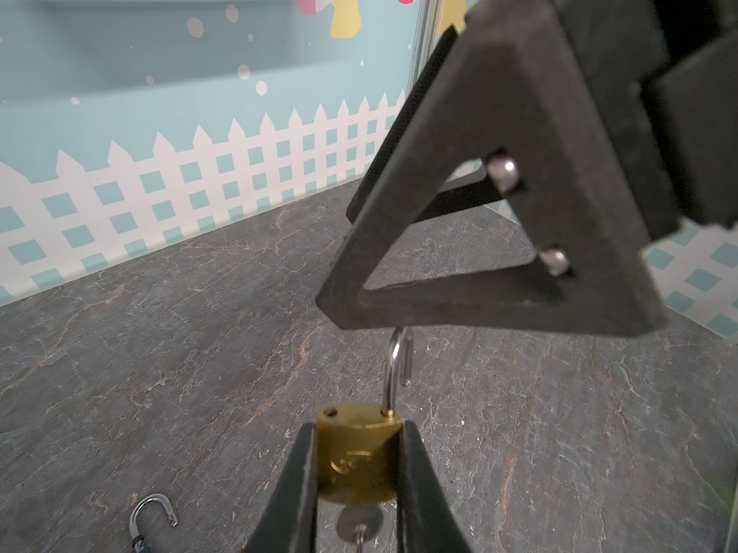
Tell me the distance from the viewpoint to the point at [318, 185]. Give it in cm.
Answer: 72.1 cm
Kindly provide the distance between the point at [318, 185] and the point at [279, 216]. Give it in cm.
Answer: 16.0 cm
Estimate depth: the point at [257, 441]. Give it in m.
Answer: 0.323 m
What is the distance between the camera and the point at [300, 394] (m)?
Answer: 0.362 m
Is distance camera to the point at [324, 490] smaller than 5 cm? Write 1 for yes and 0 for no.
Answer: 0
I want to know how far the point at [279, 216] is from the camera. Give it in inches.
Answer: 23.7 in
